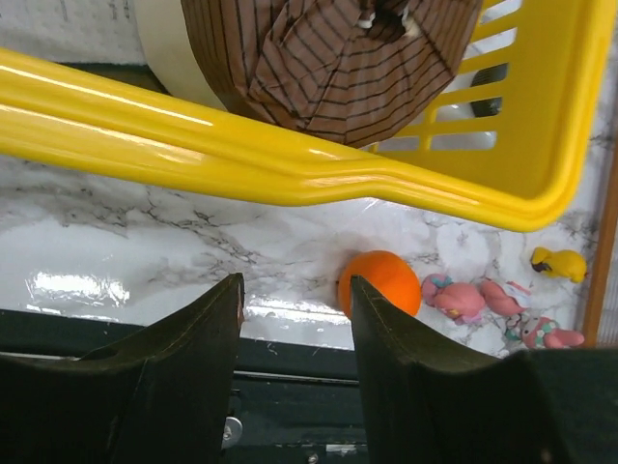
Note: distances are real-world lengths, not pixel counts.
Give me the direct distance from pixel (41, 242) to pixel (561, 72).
It's about 34 centimeters.
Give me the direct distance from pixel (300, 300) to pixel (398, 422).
It's about 30 centimeters.
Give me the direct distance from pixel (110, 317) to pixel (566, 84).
It's about 34 centimeters.
